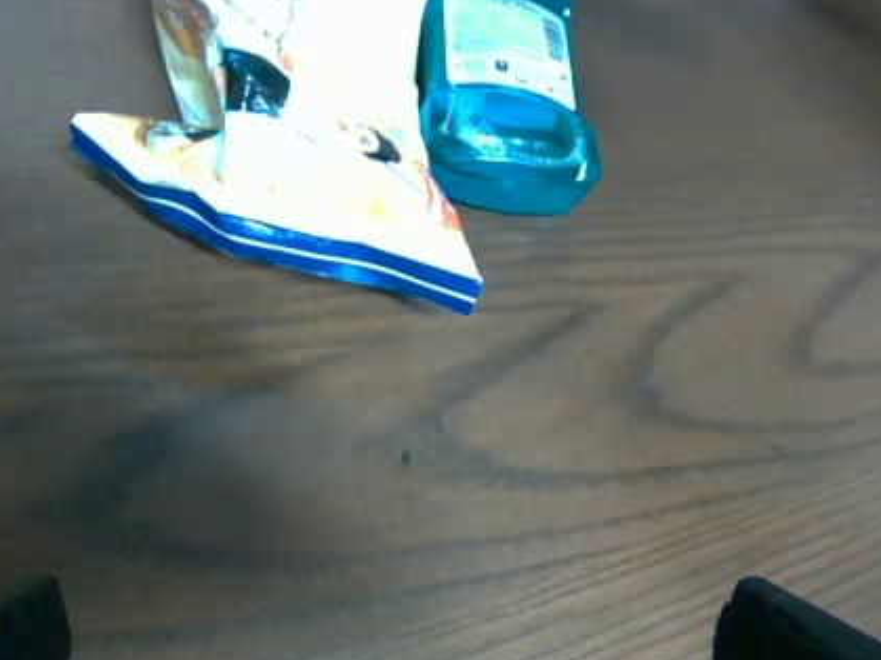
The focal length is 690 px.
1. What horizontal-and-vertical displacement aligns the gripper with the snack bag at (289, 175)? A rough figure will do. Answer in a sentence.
3 centimeters to the left and 3 centimeters up should do it.
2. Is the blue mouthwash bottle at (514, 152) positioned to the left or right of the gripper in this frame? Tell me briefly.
Confirmed: right.
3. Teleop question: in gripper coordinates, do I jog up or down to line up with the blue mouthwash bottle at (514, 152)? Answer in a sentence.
To aim directly at the blue mouthwash bottle at (514, 152), the end effector must shift, in its own frame, up.
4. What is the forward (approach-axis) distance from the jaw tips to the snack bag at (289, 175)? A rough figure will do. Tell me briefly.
About 15 centimeters along the axis.
